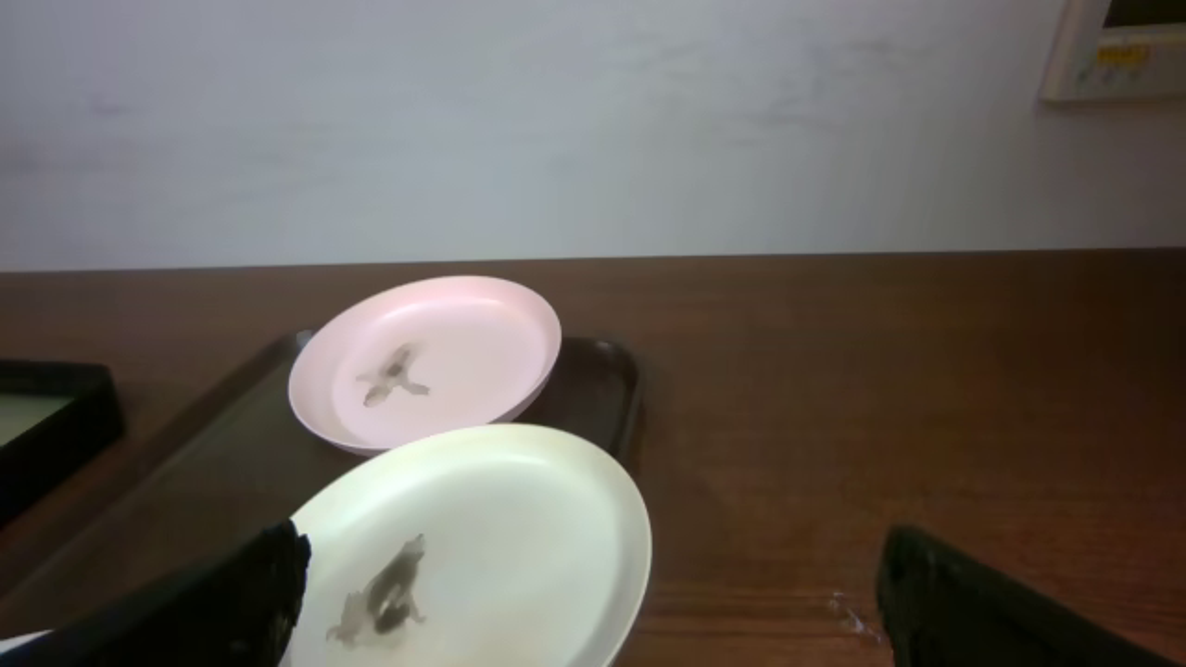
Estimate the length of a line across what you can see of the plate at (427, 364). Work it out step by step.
Physical size ~ 19.0 cm
Opposite edges: (290, 395), (557, 326)
Apparent size = sqrt((557 - 290)**2 + (395 - 326)**2) = 276 px
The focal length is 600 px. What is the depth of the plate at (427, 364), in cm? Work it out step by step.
Depth = focal length * physical size / apparent size = 600 * 19.0 / 276 = 41.3 cm
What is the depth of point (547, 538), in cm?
29.7
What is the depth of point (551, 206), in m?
0.604
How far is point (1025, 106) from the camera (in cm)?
51.5
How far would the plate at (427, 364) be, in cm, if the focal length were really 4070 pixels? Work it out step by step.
Depth = focal length * physical size / apparent size = 4070 * 19.0 / 276 = 280.2 cm
